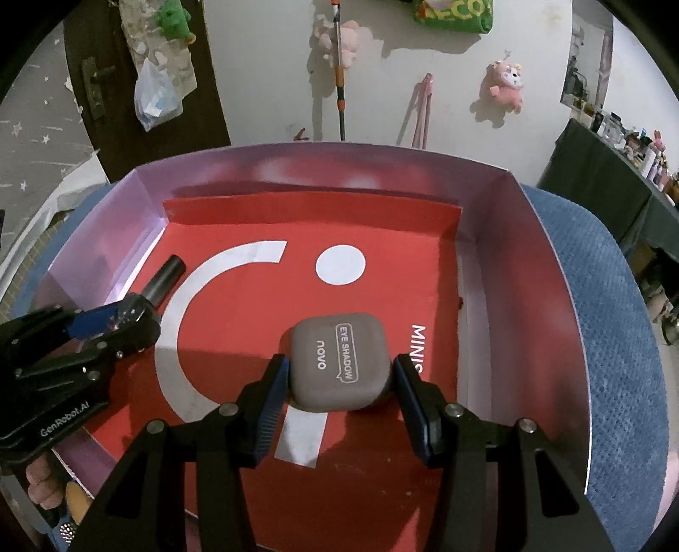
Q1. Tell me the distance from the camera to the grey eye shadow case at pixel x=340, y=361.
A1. approx. 115mm

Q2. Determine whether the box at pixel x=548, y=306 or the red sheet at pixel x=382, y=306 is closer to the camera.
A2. the box

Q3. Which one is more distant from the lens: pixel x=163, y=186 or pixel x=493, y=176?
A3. pixel x=163, y=186

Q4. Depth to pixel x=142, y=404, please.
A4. approx. 119mm

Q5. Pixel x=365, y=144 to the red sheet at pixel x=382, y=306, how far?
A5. approx. 99mm

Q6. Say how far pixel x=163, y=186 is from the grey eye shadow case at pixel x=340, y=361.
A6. approx. 223mm

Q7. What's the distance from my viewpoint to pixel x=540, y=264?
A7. approx. 92mm

